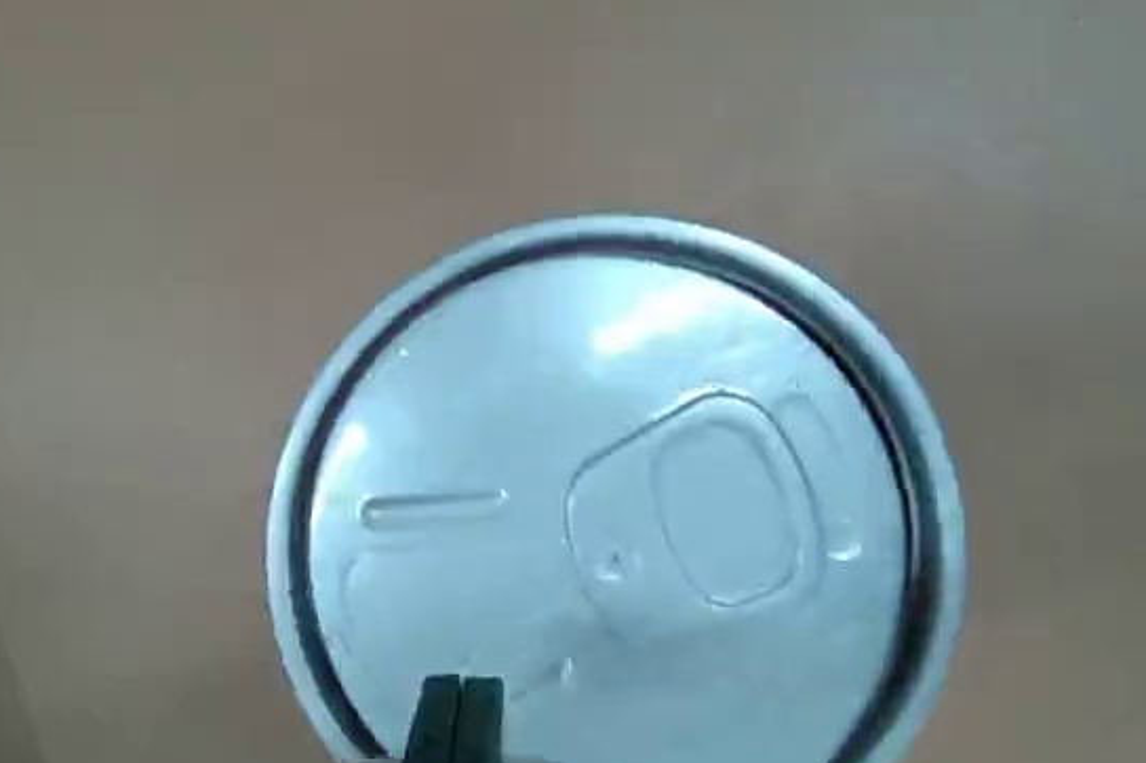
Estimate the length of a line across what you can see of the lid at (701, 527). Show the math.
Actual size ≈ 16.0 cm
Endpoints: (287, 447), (961, 578)
Size in the image = √((961 − 287)² + (578 − 447)²) = 687 px
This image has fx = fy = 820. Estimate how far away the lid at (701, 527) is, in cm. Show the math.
Depth = focal length × actual size / size in the image = 820 × 16.0 / 687 = 19.1 cm
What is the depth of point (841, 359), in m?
0.189
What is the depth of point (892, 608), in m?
0.189
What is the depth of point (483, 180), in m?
0.397
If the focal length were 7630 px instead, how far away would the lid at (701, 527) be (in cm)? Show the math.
Depth = focal length × actual size / size in the image = 7630 × 16.0 / 687 = 177.7 cm
